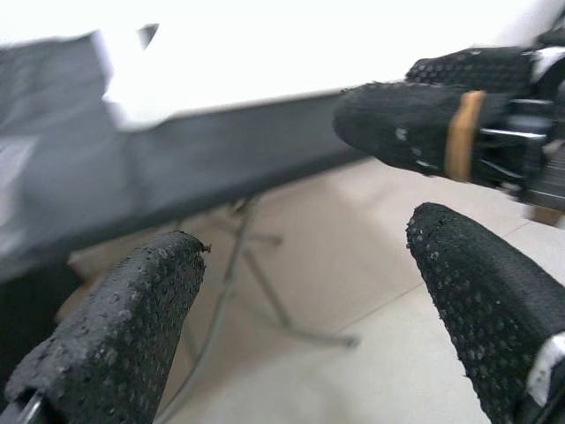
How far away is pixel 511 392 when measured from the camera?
0.211 ft

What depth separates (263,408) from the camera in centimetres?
79.4

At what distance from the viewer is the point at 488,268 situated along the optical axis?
0.07 m

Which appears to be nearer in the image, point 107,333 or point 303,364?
point 107,333

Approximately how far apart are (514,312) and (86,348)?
2.84 inches

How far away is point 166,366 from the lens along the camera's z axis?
7.7 centimetres

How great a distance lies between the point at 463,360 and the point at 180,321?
0.210 ft

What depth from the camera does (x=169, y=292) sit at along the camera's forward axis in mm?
79

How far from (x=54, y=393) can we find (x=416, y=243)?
0.09 meters

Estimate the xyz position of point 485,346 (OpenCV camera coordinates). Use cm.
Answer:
(3.9, 2.6, 6.8)

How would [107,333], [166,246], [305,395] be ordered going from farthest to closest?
[305,395] > [166,246] > [107,333]

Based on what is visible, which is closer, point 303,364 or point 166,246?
point 166,246

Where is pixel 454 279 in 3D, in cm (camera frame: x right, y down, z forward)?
(3.7, 1.5, 7.8)

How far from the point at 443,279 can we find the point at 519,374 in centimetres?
2.4

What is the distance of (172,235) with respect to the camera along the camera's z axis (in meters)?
0.09

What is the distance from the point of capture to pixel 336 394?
2.642ft

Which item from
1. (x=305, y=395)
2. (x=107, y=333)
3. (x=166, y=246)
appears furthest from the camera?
(x=305, y=395)

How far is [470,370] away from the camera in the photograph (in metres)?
0.07

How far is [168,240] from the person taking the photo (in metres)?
0.09

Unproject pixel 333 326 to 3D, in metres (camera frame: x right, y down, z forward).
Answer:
(0.116, 0.277, 0.861)

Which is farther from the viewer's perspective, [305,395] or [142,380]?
[305,395]

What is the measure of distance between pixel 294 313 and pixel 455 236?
0.81 meters
